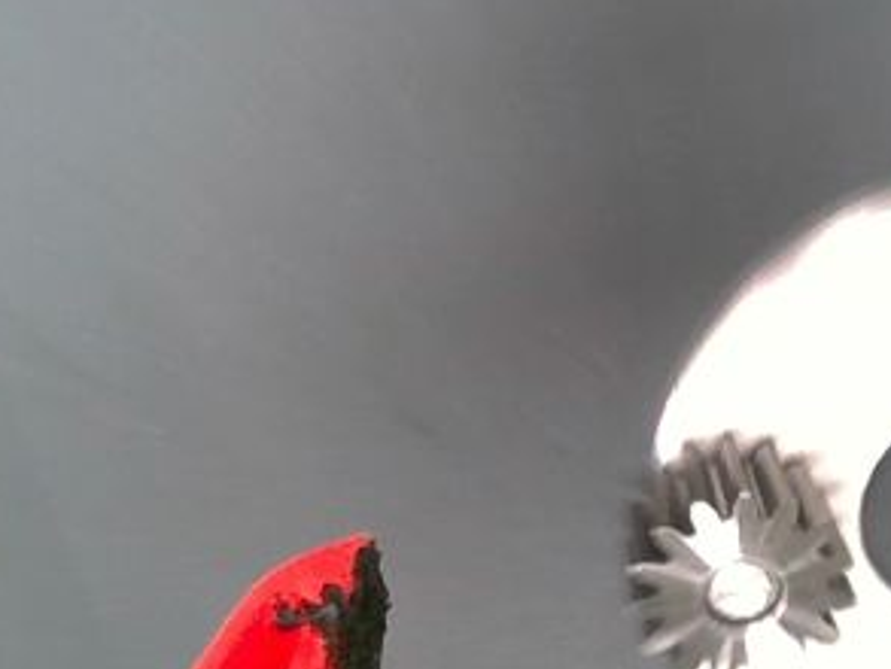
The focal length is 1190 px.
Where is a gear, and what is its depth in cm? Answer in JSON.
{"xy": [746, 561], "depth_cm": 25.6}
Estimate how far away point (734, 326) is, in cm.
24.1
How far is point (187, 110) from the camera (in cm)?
22.2
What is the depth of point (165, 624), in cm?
25.9
